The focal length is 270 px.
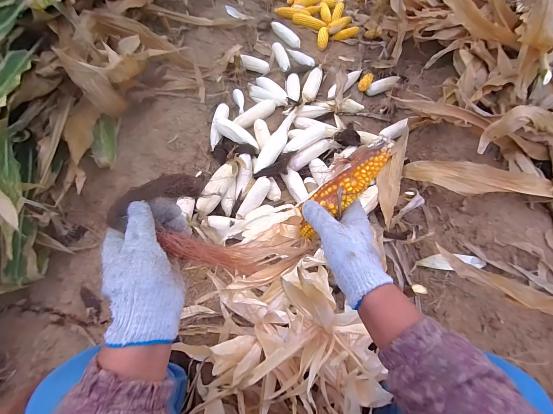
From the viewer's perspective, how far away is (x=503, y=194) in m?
0.89

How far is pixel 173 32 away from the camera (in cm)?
128.7

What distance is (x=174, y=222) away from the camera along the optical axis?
1.123 feet

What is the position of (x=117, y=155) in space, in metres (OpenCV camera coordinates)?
(-0.577, -0.192, 0.998)

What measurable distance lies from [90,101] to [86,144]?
8.90 inches

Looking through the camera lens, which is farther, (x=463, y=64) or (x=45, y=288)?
(x=463, y=64)

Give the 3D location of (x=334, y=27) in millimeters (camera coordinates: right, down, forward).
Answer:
(300, -926, 1334)

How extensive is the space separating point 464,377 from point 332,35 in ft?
5.02

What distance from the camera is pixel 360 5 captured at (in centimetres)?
144.4

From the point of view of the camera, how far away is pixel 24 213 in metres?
0.78

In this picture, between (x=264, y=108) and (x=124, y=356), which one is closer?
(x=124, y=356)

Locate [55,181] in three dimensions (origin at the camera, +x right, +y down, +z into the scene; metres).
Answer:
(-0.725, -0.086, 0.917)

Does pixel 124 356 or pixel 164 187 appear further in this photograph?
pixel 164 187

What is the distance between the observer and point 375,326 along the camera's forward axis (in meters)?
0.32

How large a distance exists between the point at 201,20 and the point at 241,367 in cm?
151.7

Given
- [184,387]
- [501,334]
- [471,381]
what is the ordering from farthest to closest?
[501,334] > [184,387] > [471,381]

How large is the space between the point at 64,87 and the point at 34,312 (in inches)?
29.03

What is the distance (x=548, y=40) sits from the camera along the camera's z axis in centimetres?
68.5

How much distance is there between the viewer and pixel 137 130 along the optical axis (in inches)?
41.33

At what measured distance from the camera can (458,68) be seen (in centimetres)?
104.1

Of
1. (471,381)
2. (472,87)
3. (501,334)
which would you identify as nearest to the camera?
(471,381)

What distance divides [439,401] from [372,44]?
53.70 inches

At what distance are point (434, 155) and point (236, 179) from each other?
757 mm
